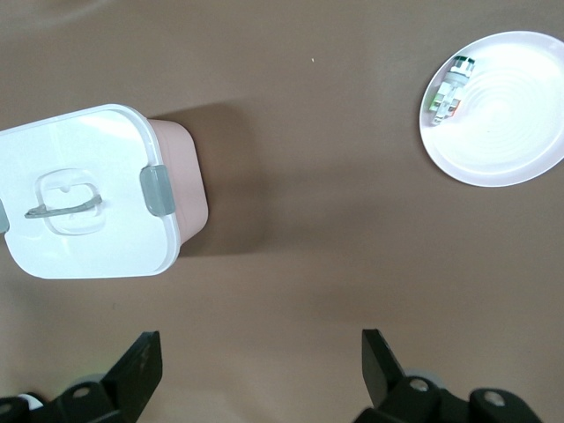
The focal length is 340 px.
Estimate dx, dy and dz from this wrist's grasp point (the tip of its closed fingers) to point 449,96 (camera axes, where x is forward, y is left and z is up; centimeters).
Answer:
(24.9, -21.3, 20.2)

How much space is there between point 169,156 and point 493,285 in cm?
49.8

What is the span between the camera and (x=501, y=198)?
45.7cm

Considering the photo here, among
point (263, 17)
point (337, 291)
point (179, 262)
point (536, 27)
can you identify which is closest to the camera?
point (536, 27)

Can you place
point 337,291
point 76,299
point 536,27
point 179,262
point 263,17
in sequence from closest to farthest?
point 536,27
point 263,17
point 337,291
point 179,262
point 76,299

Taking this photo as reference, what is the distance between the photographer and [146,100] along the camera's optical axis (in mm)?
585

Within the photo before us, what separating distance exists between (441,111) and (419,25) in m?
0.119

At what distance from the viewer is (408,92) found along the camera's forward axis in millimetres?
459

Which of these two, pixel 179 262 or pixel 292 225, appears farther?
pixel 179 262

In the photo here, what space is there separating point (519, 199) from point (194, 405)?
2.401 feet

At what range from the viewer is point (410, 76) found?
17.88 inches

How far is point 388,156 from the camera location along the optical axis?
0.488m

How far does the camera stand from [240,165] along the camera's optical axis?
56.2cm

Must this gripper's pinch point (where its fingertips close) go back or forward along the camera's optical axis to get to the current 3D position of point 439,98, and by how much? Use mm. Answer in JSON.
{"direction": "forward", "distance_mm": 254}

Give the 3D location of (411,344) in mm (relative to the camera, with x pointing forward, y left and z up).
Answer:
(548, -205, -212)

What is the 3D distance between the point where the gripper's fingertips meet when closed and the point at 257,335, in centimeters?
50.4

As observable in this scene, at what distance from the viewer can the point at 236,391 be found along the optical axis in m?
0.689

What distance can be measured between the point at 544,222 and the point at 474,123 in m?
0.161

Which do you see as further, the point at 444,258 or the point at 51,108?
the point at 51,108

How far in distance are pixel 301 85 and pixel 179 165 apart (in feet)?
0.706

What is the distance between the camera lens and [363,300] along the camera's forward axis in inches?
21.83

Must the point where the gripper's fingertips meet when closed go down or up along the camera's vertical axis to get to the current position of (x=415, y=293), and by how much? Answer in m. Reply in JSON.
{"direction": "down", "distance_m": 0.064}

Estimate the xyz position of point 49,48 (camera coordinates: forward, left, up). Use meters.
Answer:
(0.621, 0.431, 0.303)

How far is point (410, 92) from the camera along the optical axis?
459 mm

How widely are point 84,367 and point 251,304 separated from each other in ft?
1.704

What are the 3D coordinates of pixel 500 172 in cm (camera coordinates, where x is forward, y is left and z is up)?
(44.5, -28.6, 5.4)

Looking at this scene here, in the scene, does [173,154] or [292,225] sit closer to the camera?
[173,154]
